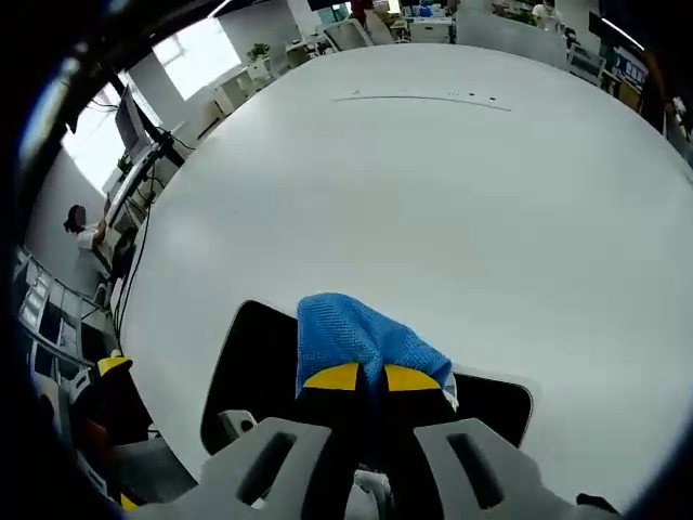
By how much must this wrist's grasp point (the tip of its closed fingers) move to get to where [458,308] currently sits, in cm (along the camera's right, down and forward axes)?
(5.5, -2.5, 1.0)

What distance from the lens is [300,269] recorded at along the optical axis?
7.26 inches

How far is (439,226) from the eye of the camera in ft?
0.558

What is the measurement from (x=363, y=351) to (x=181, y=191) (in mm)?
511

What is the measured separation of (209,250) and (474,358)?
11.24 inches

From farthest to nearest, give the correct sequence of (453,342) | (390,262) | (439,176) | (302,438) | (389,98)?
(389,98)
(439,176)
(390,262)
(453,342)
(302,438)

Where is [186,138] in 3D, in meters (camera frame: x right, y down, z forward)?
(-3.147, -2.295, 2.826)

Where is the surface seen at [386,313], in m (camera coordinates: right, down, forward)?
(0.019, 0.034, 0.149)

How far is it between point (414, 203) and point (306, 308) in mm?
125

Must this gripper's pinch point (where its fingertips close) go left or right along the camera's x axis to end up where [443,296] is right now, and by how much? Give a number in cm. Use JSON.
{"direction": "right", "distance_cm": 4.6}

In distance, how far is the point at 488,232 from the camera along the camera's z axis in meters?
0.157

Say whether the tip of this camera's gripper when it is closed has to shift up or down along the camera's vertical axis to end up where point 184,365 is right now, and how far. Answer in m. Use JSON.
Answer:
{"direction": "down", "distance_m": 0.053}

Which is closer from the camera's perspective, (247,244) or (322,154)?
(247,244)

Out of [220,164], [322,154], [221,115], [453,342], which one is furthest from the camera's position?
[221,115]

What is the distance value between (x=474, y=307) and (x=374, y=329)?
0.240 ft

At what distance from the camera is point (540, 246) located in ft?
0.456

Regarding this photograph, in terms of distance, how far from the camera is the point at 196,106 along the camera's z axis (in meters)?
2.631

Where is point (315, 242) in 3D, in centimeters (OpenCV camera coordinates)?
(-3.6, -1.8, 19.3)

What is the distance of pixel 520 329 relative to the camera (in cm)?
11.9

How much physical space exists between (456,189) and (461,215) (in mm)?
31

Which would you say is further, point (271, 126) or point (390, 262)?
point (271, 126)

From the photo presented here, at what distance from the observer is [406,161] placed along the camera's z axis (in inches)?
8.44

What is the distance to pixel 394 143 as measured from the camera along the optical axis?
0.234m

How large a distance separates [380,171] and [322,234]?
0.088 m

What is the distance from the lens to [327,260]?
0.596ft

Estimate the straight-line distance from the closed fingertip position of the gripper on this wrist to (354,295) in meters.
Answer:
0.048
